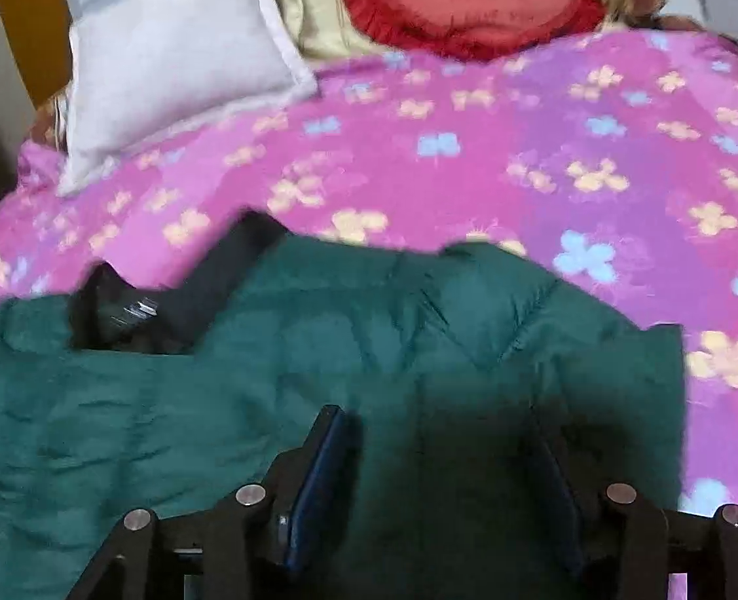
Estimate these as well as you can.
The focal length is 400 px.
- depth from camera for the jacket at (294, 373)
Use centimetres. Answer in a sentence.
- From the lens, the jacket at (294, 373) is about 15.6 cm away.
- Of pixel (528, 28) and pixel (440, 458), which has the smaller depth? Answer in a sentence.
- In the comparison between pixel (528, 28) and pixel (440, 458), the closer to the camera is pixel (440, 458).
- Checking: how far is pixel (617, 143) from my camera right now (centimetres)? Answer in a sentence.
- As far as I can tell, pixel (617, 143) is 27.1 cm from the camera.
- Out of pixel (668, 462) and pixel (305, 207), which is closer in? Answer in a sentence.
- Measured from the camera, the closer of pixel (668, 462) and pixel (305, 207) is pixel (668, 462).
